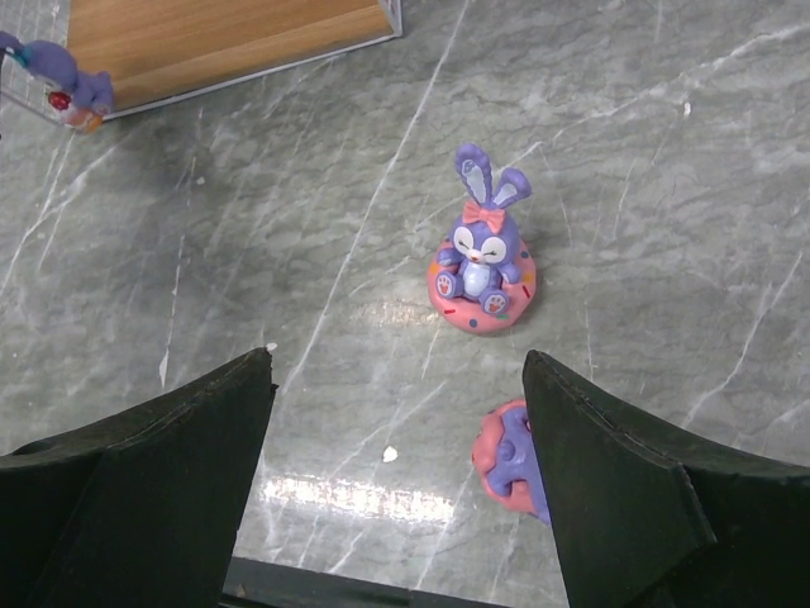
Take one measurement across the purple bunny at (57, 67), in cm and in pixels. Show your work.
Real span ≈ 2.6 cm
Opposite edges: (48, 84), (67, 51)
Span in the image = √((67 - 48)² + (84 - 51)²) = 38 px
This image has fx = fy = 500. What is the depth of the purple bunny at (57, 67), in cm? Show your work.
Depth = focal length · real span / span in the image = 500 · 2.6 / 38 = 34.2 cm
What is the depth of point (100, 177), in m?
0.401
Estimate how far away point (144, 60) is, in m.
0.391
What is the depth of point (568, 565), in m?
0.106
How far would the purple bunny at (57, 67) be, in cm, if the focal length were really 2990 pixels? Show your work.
Depth = focal length · real span / span in the image = 2990 · 2.6 / 38 = 204.6 cm
